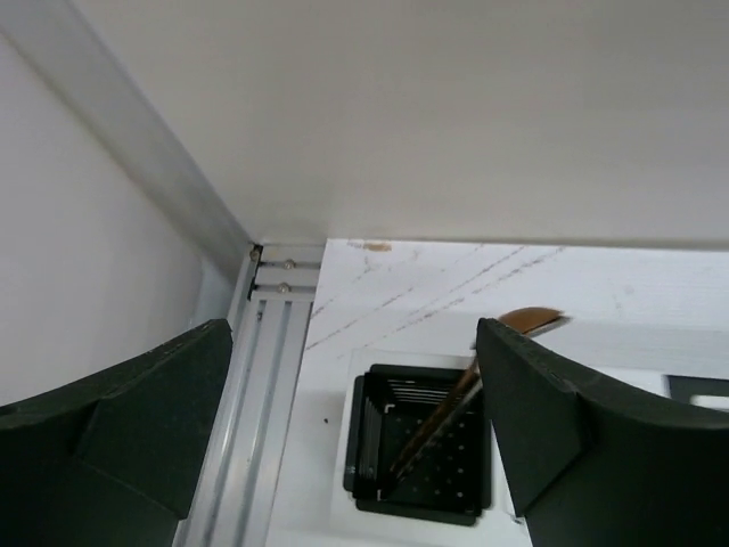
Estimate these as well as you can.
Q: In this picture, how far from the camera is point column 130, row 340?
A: Roughly 43.3cm
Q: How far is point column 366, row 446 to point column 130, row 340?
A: Roughly 27.8cm
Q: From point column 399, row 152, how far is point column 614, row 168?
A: Roughly 17.0cm
